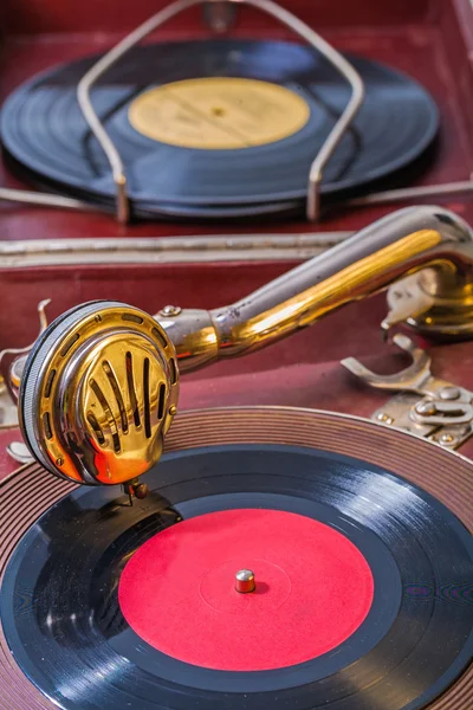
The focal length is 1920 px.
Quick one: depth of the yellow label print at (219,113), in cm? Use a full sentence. The depth of the yellow label print at (219,113) is 109.4 cm.
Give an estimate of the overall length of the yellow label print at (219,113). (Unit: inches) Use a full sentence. The maximum extent of the yellow label print at (219,113) is roughly 4.0 in.
